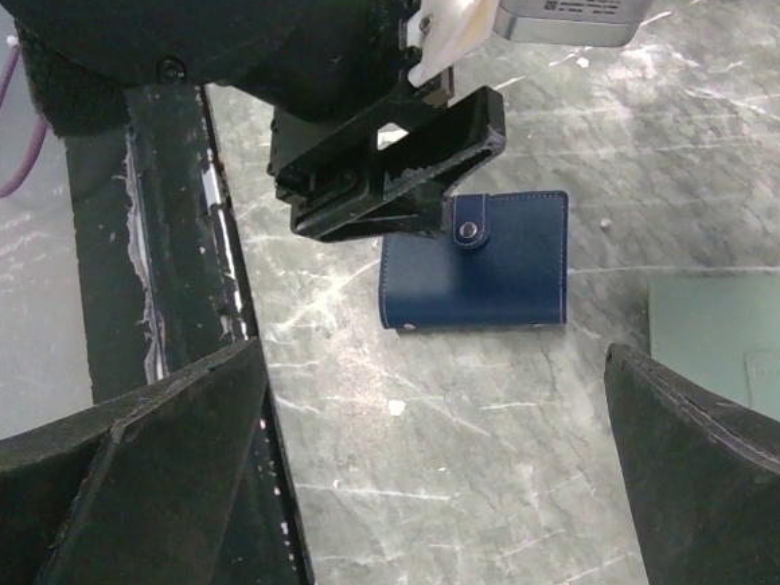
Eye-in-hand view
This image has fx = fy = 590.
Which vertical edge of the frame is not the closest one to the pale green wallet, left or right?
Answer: left
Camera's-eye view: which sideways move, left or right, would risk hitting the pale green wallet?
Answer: right
